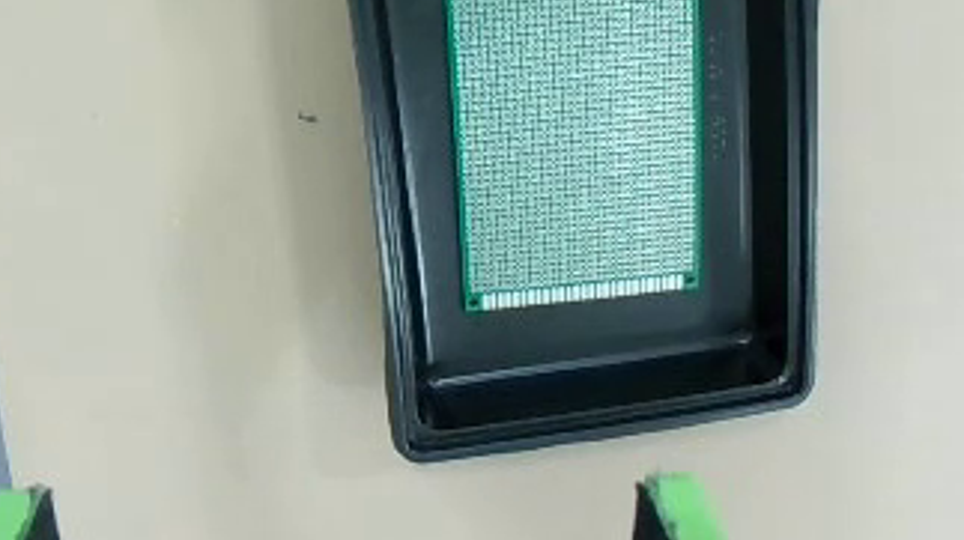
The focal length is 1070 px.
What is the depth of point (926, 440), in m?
0.367
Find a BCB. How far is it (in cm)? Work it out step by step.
Position in the image: (574, 126)
Edge pixels: (456, 126), (700, 111)
Size in the image = sqrt((700 - 456)**2 + (126 - 111)**2) = 244 px
Actual size ~ 7.9 cm
Distance = focal length * actual size / size in the image = 1070 * 7.9 / 244 = 34.6 cm
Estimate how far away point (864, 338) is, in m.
0.353
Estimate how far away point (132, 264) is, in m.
0.344
